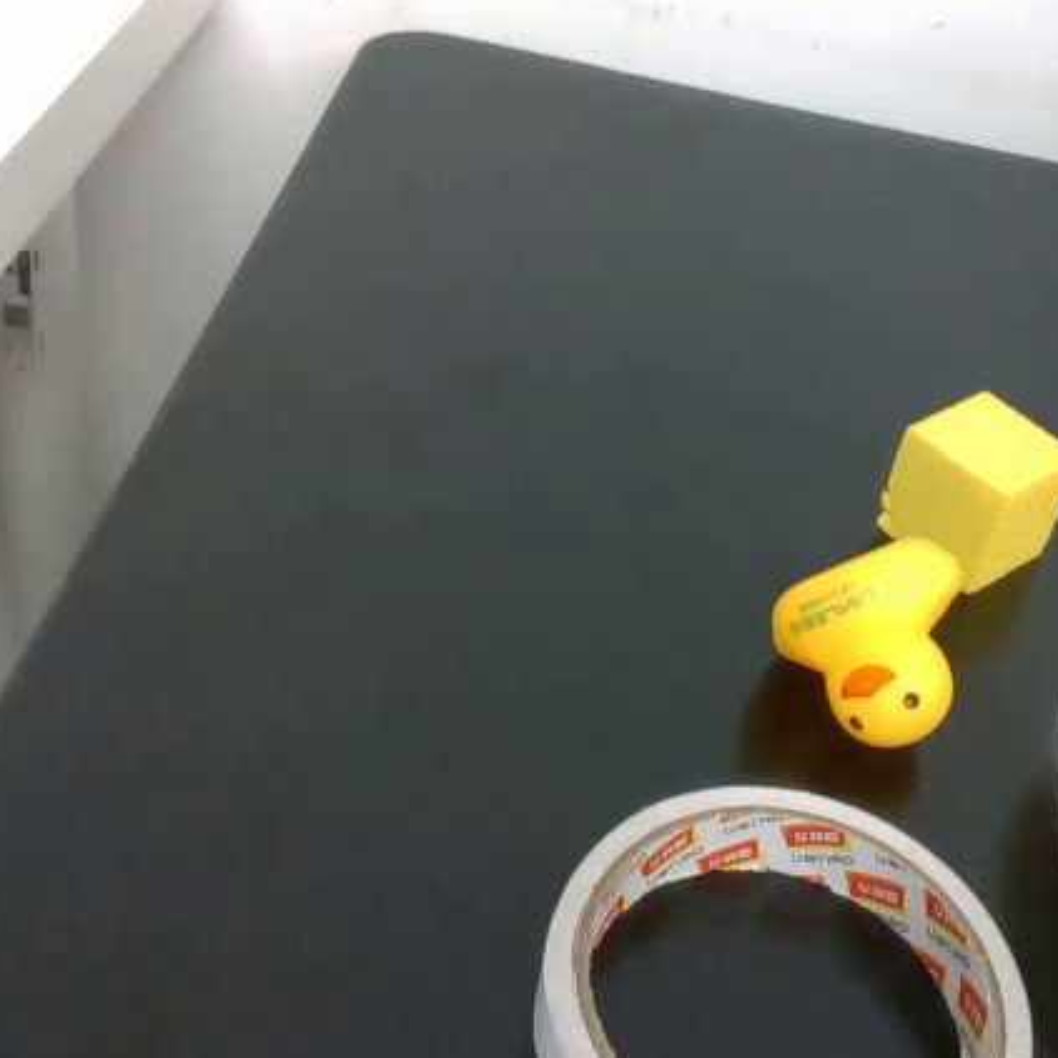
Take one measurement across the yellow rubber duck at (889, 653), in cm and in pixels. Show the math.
Real size: about 4.7 cm
Edges: (848, 563), (925, 732)
Size in pixels = sqrt((925 - 848)^2 + (732 - 563)^2) = 186 px
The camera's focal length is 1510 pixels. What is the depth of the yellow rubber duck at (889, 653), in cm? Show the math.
Depth = focal length * real size / size in pixels = 1510 * 4.7 / 186 = 38.2 cm
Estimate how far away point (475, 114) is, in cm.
59.2
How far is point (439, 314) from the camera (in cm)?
48.3
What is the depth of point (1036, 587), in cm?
43.7
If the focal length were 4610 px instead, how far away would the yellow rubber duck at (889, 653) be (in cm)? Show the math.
Depth = focal length * real size / size in pixels = 4610 * 4.7 / 186 = 116.5 cm
